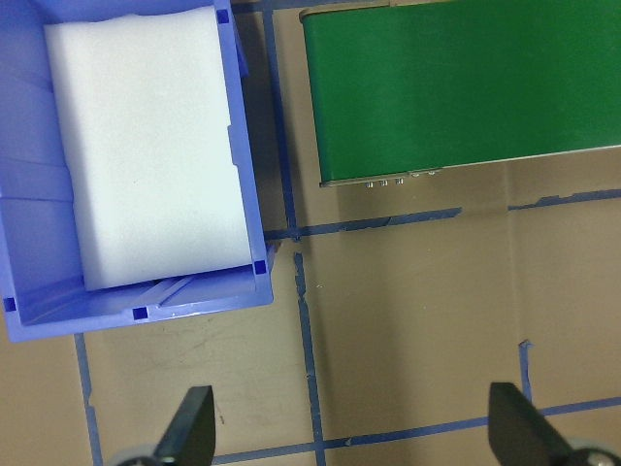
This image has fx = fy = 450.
**Question:** What depth does the camera see the spot at pixel (315, 279) at in metres? Digits only.
**Answer:** 0.479

**Question:** What depth does the camera see the spot at pixel (323, 239) at in metres? Digits only.
**Answer:** 0.476

**Question:** What depth does the camera see the spot at pixel (419, 430) at in metres? Digits only.
**Answer:** 0.495

**Question:** What depth does the camera see the spot at pixel (235, 267) at in metres? Digits only.
**Answer:** 0.455

